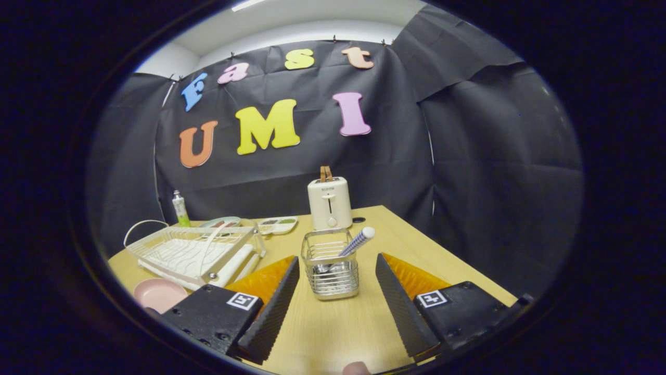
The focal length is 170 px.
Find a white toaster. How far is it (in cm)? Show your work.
Position in the image: (327, 193)
Edges: (310, 206), (350, 201)
Apparent size = sqrt((350 - 310)**2 + (206 - 201)**2) = 40 px
Actual size ~ 11.9 cm
Distance = focal length * actual size / apparent size = 170 * 11.9 / 40 = 50.6 cm
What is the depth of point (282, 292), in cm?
8.8
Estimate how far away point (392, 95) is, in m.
0.786
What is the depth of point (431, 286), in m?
0.080
